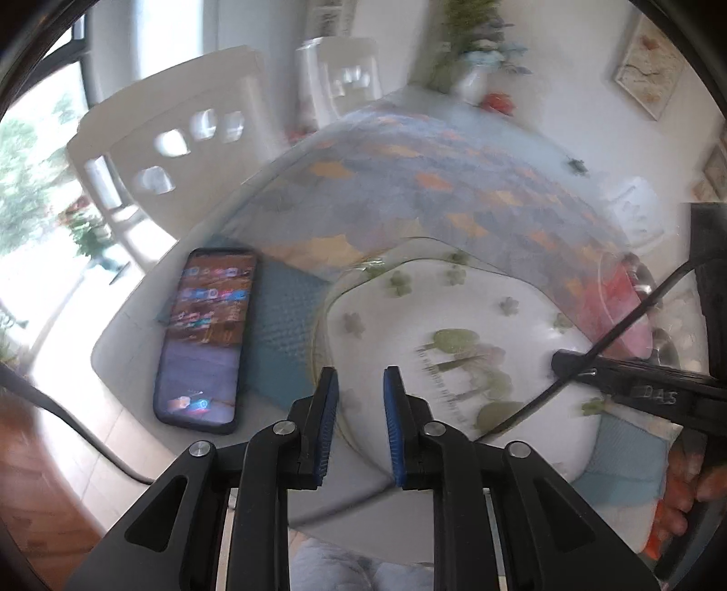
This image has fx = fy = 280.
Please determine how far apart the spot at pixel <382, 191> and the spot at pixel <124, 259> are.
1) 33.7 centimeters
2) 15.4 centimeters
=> 1
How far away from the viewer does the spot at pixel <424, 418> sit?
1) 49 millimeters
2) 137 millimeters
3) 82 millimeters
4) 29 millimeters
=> 3
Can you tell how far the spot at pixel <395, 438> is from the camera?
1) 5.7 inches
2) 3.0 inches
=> 2
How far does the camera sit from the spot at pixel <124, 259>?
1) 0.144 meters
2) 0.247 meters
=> 2
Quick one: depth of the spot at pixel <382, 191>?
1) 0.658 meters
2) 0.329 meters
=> 2
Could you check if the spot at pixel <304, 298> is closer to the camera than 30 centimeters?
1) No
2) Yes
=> 2
